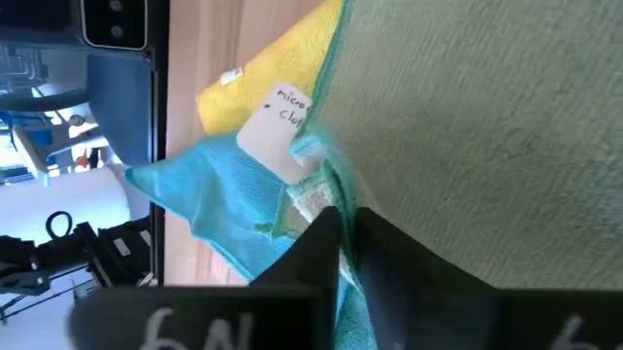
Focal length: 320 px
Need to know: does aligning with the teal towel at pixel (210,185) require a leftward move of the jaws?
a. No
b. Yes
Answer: b
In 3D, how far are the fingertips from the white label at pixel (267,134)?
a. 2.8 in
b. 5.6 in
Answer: a
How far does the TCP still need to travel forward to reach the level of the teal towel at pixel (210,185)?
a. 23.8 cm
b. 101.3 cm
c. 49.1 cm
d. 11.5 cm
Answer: d
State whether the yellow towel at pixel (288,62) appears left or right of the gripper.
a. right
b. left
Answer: b
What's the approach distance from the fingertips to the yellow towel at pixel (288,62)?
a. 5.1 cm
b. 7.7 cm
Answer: b
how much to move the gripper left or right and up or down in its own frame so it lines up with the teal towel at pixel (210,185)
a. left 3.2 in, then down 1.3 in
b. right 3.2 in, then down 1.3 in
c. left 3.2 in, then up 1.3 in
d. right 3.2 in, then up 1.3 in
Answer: a
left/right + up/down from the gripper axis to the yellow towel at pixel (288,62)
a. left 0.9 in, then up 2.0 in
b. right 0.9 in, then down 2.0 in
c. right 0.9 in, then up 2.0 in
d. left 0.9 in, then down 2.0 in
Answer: a
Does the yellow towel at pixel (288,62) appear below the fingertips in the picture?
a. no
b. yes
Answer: a
